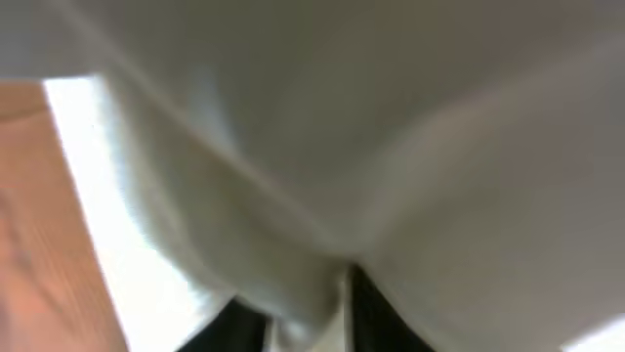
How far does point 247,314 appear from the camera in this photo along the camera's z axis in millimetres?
65

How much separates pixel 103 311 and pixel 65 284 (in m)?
0.067

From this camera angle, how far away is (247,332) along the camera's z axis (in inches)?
2.42

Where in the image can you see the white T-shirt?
(391, 147)

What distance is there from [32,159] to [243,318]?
0.662 metres

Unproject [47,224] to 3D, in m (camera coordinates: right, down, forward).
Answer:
(-0.396, 0.075, 0.474)

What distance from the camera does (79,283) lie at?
0.434 metres

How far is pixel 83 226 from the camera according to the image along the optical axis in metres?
0.483

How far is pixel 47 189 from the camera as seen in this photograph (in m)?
0.508

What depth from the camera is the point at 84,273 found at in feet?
1.454

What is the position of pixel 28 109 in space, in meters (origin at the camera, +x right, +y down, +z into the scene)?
(-0.524, -0.122, 0.586)

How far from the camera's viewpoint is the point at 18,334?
1.263 ft

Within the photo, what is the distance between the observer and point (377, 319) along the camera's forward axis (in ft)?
0.209
